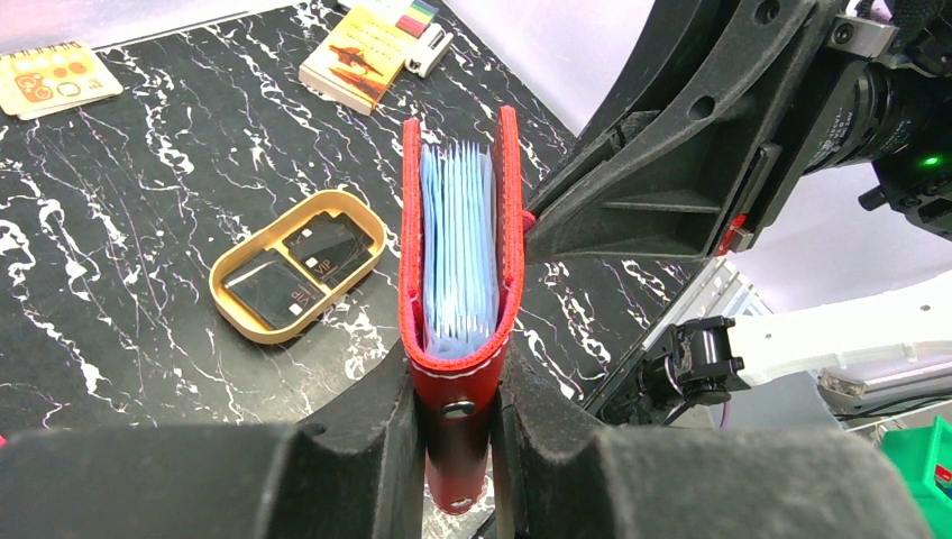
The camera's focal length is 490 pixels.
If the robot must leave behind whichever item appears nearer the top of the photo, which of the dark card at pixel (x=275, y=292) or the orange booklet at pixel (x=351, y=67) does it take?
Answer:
The dark card
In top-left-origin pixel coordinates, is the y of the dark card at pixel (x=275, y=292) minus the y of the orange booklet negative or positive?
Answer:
Positive
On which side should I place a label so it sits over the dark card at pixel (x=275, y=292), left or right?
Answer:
Left
